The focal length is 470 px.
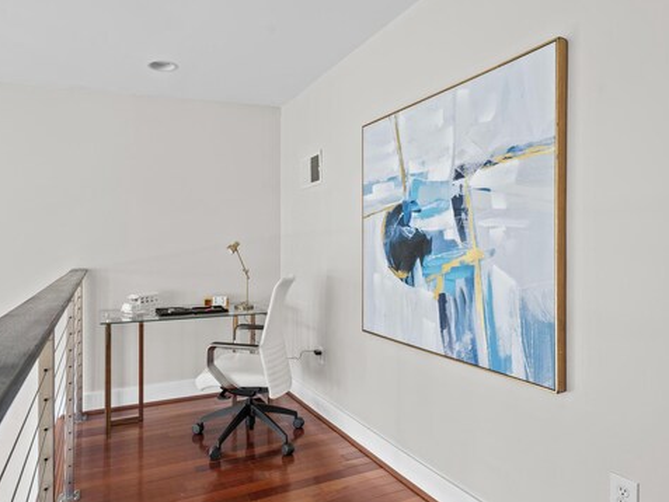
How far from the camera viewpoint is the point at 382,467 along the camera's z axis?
2.58 meters

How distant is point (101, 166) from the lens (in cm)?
351

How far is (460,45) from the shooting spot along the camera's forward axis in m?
2.12

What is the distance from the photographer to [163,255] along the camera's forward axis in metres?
3.70

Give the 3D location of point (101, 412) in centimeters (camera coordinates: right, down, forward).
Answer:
(-176, 122, 339)

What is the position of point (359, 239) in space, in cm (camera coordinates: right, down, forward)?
(15, -7, 289)

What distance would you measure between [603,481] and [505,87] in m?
1.43

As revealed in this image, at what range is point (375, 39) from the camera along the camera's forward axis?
275 cm

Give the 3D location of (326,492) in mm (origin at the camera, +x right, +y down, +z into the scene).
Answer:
(-45, 1214, 2311)

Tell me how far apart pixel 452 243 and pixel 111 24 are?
213cm

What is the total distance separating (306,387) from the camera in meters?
3.57

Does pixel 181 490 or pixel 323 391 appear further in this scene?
pixel 323 391

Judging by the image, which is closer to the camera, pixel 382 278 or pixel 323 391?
pixel 382 278

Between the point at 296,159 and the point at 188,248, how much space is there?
116 cm

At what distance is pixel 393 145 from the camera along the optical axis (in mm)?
2536

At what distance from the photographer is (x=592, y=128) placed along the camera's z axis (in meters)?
1.58

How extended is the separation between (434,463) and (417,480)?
174mm

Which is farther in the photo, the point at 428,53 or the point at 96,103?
the point at 96,103

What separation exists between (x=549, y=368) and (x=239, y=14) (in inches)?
86.7

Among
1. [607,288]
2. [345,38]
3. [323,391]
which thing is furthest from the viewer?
[323,391]

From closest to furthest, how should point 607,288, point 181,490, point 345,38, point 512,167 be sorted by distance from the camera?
point 607,288
point 512,167
point 181,490
point 345,38

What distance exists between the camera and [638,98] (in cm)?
147

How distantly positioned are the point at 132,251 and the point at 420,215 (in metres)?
2.39
